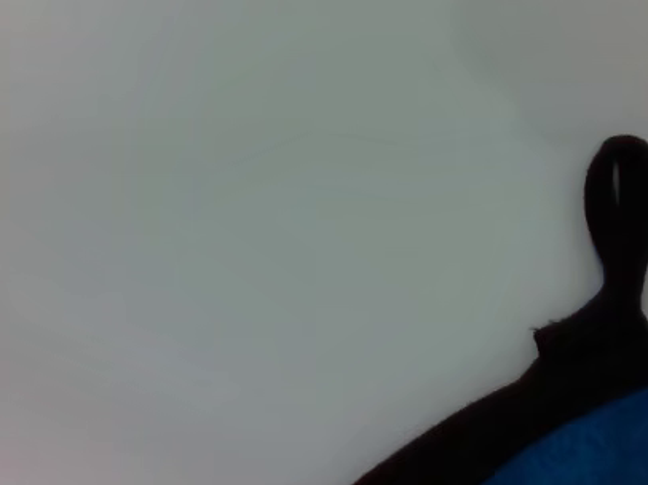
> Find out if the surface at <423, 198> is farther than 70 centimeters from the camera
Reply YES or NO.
NO
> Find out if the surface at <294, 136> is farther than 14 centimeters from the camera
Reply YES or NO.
YES
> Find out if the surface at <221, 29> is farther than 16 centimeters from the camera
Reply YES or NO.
YES
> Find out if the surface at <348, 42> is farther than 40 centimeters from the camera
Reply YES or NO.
NO
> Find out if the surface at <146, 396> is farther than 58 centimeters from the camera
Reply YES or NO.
NO
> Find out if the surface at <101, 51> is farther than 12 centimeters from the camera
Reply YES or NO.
YES
